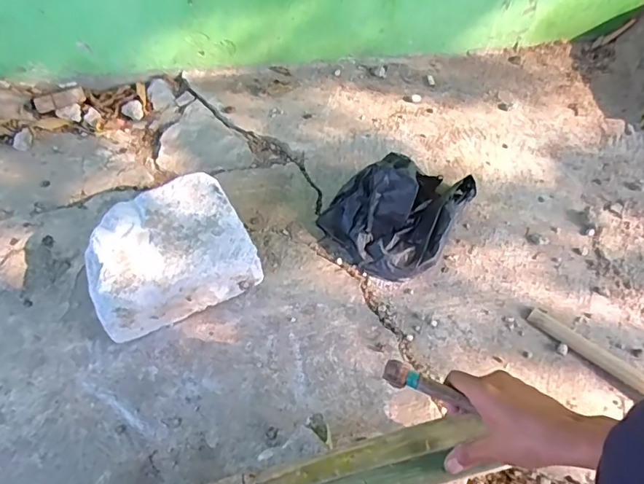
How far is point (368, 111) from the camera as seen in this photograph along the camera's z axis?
3.146 feet

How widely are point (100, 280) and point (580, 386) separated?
0.681 m

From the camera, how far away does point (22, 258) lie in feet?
2.645

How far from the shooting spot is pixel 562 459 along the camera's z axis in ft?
1.445

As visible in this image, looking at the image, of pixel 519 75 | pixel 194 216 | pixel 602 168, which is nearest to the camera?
pixel 194 216

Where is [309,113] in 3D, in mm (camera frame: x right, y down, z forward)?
(-24, -254, 957)

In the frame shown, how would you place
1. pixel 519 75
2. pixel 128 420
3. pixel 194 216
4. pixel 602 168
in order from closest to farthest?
pixel 128 420 < pixel 194 216 < pixel 602 168 < pixel 519 75

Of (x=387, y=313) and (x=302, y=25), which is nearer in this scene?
(x=387, y=313)

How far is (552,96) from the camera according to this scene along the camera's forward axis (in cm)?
96.6

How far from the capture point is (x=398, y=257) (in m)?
0.747

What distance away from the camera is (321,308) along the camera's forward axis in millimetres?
731

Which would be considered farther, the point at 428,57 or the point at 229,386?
the point at 428,57

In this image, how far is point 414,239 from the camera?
0.765 metres

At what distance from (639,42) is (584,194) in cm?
37.2

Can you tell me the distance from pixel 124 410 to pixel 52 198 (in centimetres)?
44.1

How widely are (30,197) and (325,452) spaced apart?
2.322ft

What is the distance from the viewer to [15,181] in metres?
0.903

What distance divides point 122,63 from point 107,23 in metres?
0.092

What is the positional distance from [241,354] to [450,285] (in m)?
0.338

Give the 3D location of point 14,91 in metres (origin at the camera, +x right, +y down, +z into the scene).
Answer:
(-0.642, -0.314, 1.011)

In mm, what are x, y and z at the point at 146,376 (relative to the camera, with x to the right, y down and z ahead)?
(-247, 189, 681)

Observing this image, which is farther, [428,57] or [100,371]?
[428,57]

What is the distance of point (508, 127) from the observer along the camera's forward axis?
0.942 m
